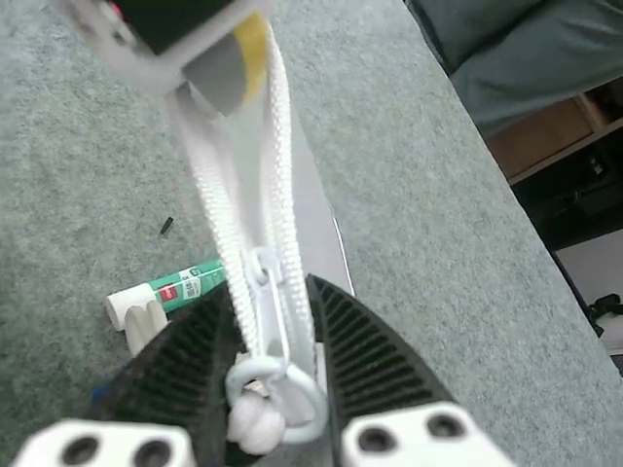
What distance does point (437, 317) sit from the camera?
0.35 m

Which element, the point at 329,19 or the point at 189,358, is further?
the point at 329,19

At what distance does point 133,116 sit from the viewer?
289 millimetres

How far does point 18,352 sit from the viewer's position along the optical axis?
212mm

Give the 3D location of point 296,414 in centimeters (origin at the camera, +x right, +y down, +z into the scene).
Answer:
(-0.2, 4.6, 10.9)

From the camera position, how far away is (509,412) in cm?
35.0

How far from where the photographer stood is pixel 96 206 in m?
0.26

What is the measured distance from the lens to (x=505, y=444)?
33.6cm

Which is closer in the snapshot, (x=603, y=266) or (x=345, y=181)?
(x=345, y=181)

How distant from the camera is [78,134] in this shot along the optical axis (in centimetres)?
26.7

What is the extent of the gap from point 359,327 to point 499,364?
0.31m

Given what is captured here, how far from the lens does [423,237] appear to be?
0.38m

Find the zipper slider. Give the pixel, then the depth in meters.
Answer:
(265,282), 0.111 meters

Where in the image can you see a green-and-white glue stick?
(176, 288)

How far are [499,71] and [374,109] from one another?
0.54 metres

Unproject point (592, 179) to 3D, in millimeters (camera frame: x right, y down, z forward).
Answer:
(835, -139, 1297)

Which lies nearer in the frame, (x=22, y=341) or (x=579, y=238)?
(x=22, y=341)

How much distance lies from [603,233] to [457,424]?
1.52 meters

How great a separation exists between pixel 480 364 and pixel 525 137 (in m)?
0.81

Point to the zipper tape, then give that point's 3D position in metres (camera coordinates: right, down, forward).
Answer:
[278, 186], at (-0.007, -0.010, 0.113)

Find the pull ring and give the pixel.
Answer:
[276, 393]
